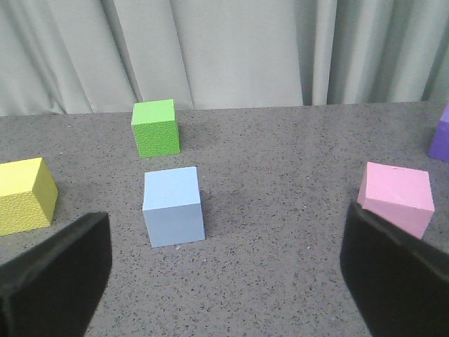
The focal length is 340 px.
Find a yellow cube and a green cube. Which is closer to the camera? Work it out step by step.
Yellow cube: at (29, 191), depth ≈ 38.3 cm
Green cube: at (155, 126), depth ≈ 48.6 cm
Depths: 38.3 < 48.6
Closer: yellow cube
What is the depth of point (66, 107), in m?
0.630
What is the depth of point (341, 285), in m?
0.339
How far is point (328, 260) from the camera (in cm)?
36.2
